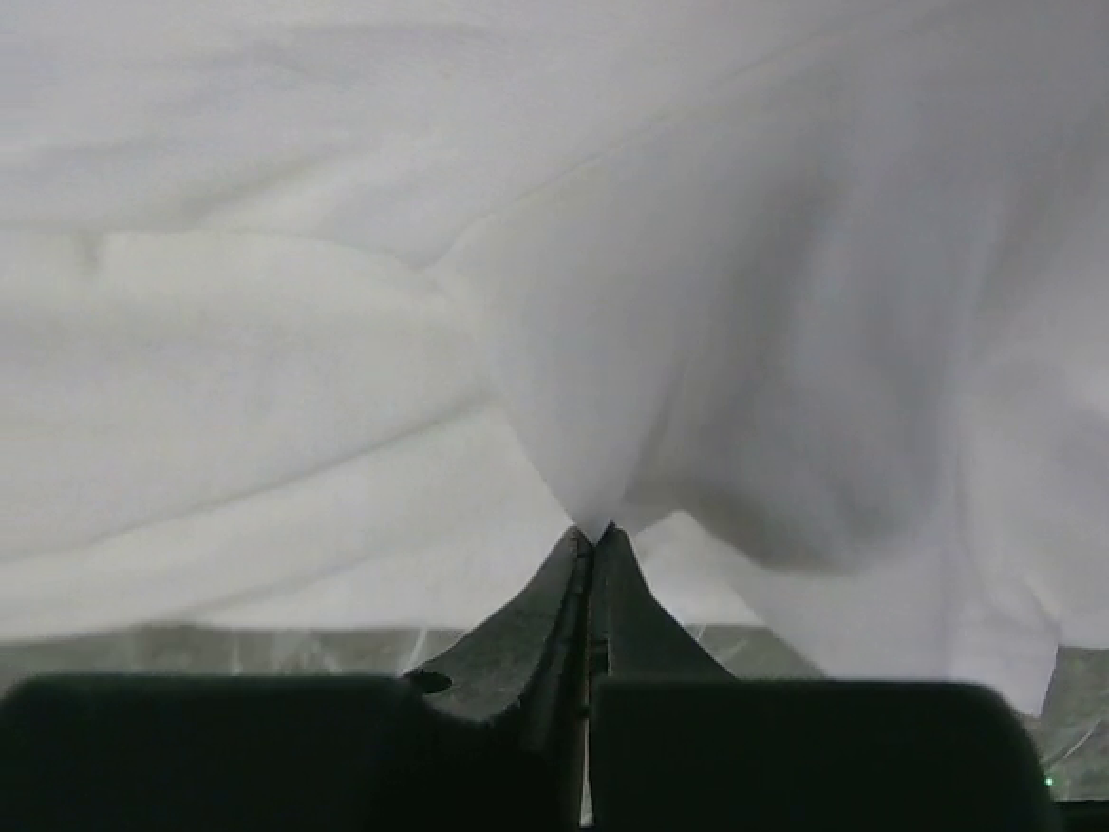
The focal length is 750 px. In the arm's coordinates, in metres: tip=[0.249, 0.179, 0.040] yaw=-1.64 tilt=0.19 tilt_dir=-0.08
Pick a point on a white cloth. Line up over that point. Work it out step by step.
White cloth: pixel (825, 289)
Spot straight below the gripper: (598, 488)
Error right in the image: about 0.043 m
Error up in the image: about 0.046 m
Image right, in the arm's axes = (cos(yaw), sin(yaw)) = (cos(-1.64), sin(-1.64)) = (-0.069, -0.998)
Image up, in the arm's axes = (-sin(yaw), cos(yaw)) = (0.998, -0.069)
Move = error right * image right + error up * image up = 0.043 * (-0.069, -0.998) + 0.046 * (0.998, -0.069) = (0.043, -0.046) m
Target = tip + move = (0.249, 0.179) + (0.043, -0.046) = (0.292, 0.133) m
Length of the move = sqrt(0.043^2 + (-0.046)^2) = 0.063 m
Lined up to begin with (within 0.02 m)? 0.063 >= 0.02, so no
